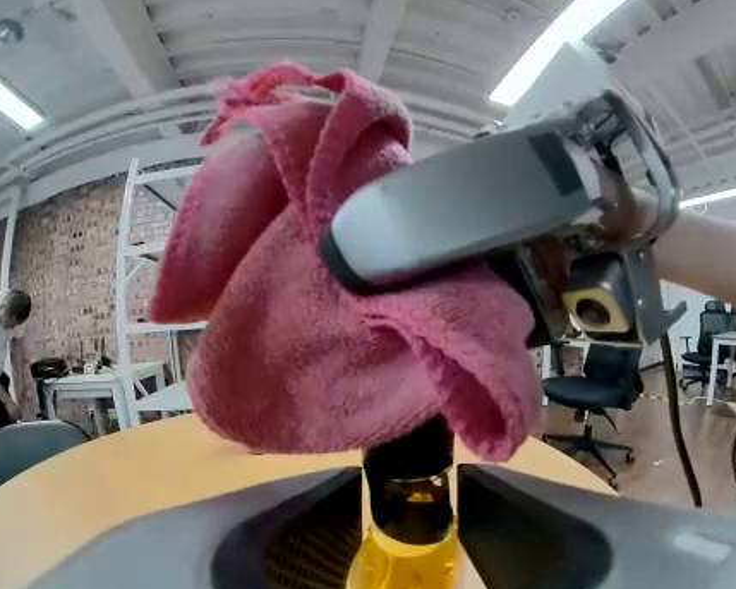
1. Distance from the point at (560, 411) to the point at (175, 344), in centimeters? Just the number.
342.2
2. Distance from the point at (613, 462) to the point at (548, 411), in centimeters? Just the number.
101.2
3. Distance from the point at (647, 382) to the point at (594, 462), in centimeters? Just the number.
277.2
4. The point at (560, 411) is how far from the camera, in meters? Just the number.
1.924
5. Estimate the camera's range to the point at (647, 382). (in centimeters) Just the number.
224.7
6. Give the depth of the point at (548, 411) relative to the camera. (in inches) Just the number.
78.2
